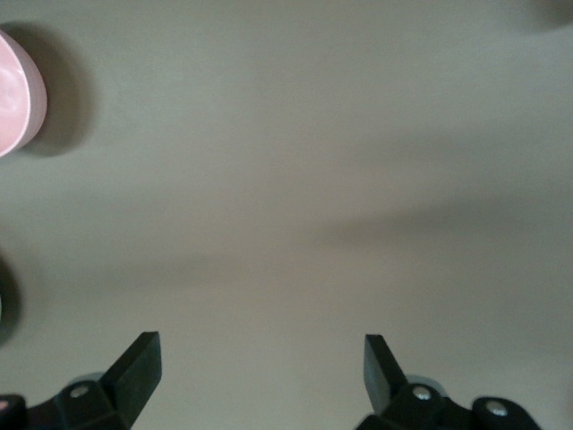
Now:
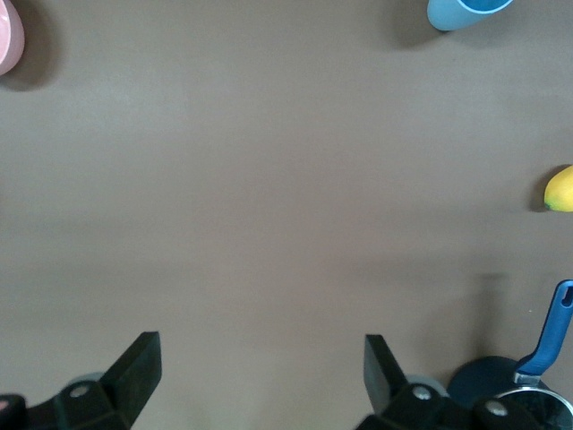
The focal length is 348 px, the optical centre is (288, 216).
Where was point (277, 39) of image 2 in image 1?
[378, 45]
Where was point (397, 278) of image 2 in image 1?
[549, 330]
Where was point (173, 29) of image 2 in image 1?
[234, 49]
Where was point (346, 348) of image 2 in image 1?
hidden
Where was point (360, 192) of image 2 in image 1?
[498, 232]
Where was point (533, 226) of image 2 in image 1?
out of view
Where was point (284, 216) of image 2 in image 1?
[399, 272]
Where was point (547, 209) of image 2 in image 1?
out of view
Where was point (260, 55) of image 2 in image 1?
[355, 70]
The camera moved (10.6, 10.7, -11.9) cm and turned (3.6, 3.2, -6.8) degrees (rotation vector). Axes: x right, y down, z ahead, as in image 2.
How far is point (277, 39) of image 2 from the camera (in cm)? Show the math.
In image 1: (378, 45)
Lens distortion: small
Corrected for the turn = (378, 45) rotated by (-3.6, -3.2, 6.8) degrees = (373, 84)
Disparity in x = 373 - 277 = 96 px
Pixels from centre = 373 - 288 = 85 px
Depth = (focal length * move right - pixels from centre * move ahead) / disparity = (348 * 10.6 - 85 * (-11.9)) / 96 = (3688.8 - (-1011.5)) / 96 = 4700.3 / 96 = 49.0 cm
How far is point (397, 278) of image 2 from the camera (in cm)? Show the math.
In image 1: (549, 330)
Lens distortion: small
Corrected for the turn = (549, 330) rotated by (-3.6, -3.2, 6.8) degrees = (510, 379)
Disparity in x = 510 - 397 = 113 px
Pixels from centre = 510 - 288 = 222 px
Depth = (focal length * move right - pixels from centre * move ahead) / disparity = (348 * 10.6 - 222 * (-11.9)) / 113 = (3688.8 - (-2641.8)) / 113 = 6330.6 / 113 = 56.0 cm
